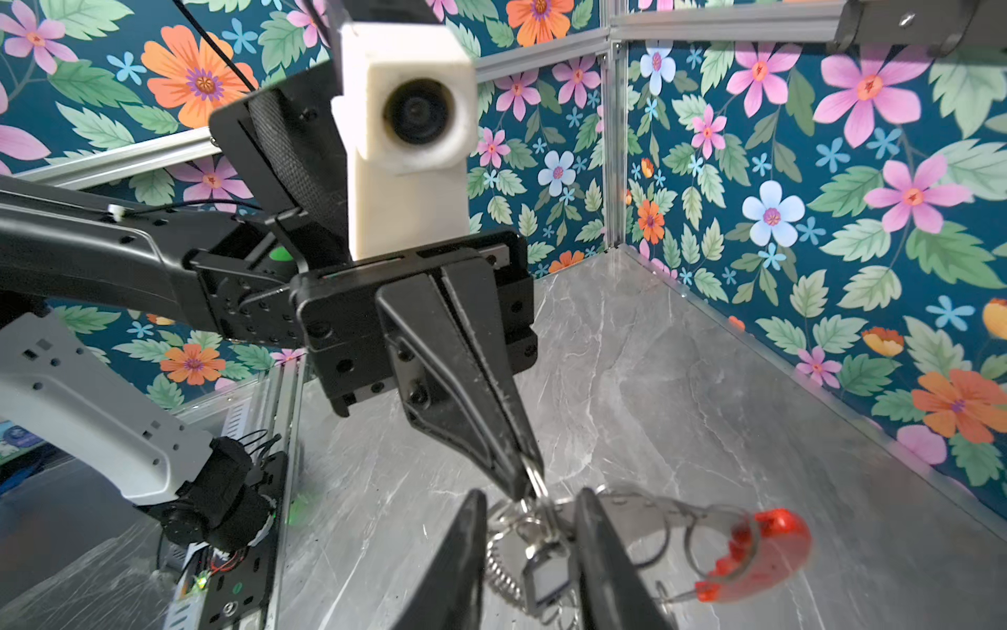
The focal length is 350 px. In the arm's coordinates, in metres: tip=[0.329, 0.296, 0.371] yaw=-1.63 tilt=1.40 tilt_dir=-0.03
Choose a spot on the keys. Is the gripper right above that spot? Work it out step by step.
Keys: at (544, 586)
Spot straight below the gripper: below the image
Offset right in the image ~ 0.006 m
Offset up in the image ~ -0.023 m (measured in the arm's xy plane; from this camera angle, the point appears above the landing spot)
Image right, in the arm's axes = (cos(yaw), sin(yaw)) = (cos(-1.63), sin(-1.63)) = (-0.059, -0.998)
Image up, in the arm's axes = (-sin(yaw), cos(yaw)) = (0.998, -0.059)
Move = offset right * image right + offset up * image up = 0.006 * (-0.059, -0.998) + (-0.023) * (0.998, -0.059) = (-0.023, -0.005) m
Goal = tip + move = (0.329, 0.296) + (-0.023, -0.005) = (0.306, 0.291) m
Length of the move = sqrt((-0.023)**2 + (-0.005)**2) = 0.024 m
Lined up (within 0.02 m)? 0.024 >= 0.02, so no
